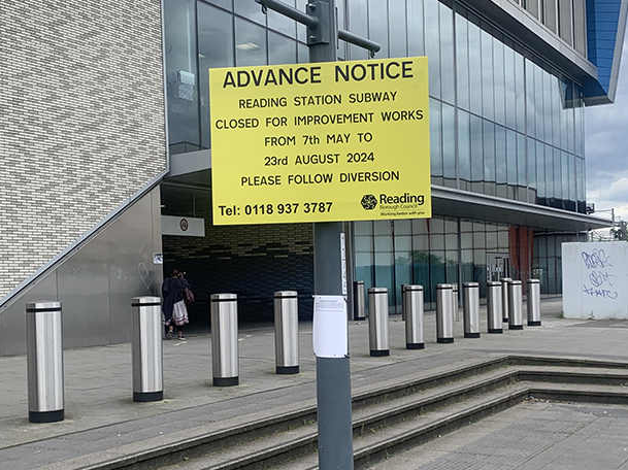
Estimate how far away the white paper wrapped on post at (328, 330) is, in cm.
413.3
